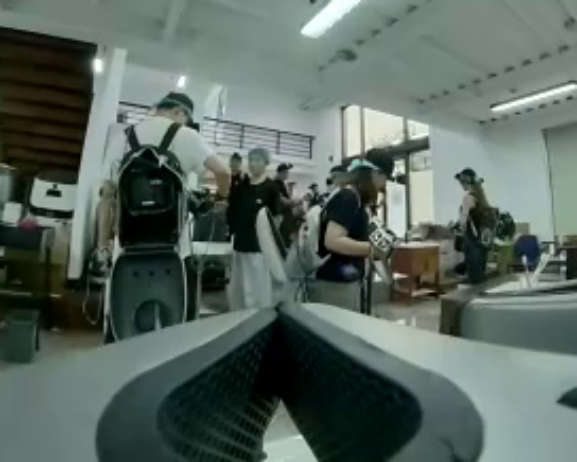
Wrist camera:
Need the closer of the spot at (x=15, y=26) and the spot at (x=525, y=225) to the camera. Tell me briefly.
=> It looks like the spot at (x=15, y=26) is nearer.
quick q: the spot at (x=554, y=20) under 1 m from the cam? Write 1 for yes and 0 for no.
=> 0
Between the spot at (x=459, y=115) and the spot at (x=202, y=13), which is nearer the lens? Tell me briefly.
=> The spot at (x=202, y=13) is in front.
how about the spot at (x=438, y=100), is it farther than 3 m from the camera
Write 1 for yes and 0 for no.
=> 1
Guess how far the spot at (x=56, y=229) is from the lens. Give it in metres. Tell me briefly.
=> Looks like 2.58 m.
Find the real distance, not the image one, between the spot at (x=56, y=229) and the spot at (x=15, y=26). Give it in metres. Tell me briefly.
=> Around 1.99 m, point to point.
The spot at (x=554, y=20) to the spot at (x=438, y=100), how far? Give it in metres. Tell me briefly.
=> Best guess: 2.16 m.
